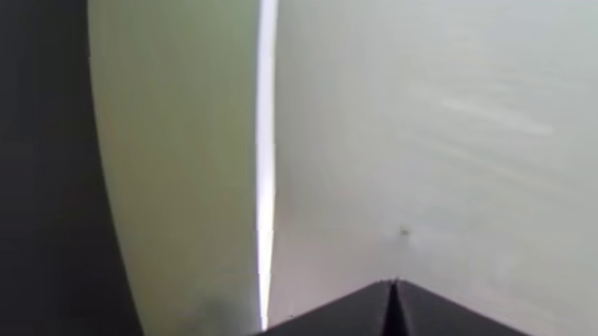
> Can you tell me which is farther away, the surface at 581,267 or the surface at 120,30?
The surface at 120,30 is more distant.
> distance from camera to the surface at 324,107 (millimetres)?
Its depth is about 637 millimetres.
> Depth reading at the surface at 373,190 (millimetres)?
The depth is 629 millimetres.
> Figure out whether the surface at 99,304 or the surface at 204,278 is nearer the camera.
The surface at 204,278 is in front.
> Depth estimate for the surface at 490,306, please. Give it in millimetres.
Somewhere near 568 millimetres.
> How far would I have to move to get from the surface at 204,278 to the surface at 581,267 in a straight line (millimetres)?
Looks like 773 millimetres.
